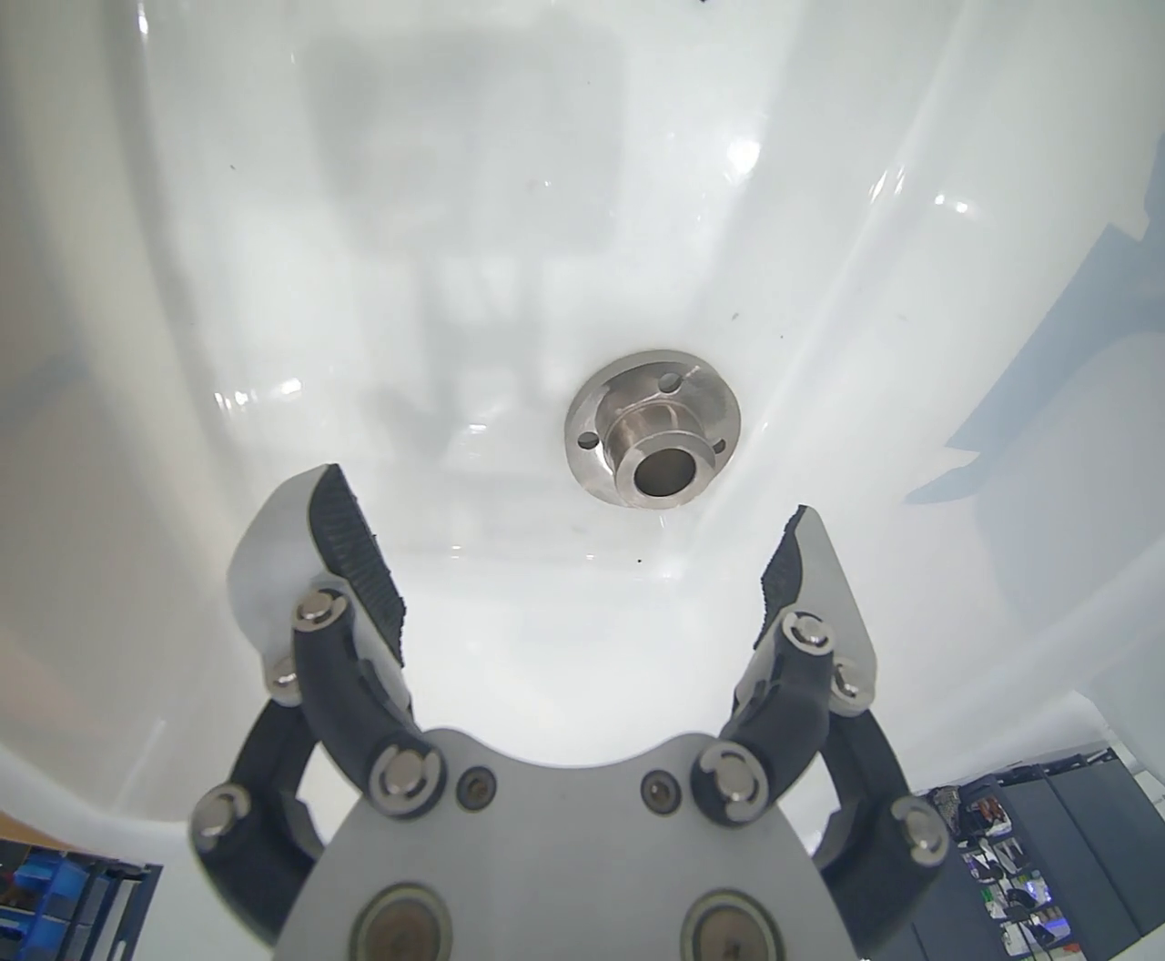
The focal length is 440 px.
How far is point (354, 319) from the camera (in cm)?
11.6
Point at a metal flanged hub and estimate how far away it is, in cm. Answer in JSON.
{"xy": [650, 435], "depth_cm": 12.3}
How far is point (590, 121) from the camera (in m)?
0.093
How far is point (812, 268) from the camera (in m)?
0.118
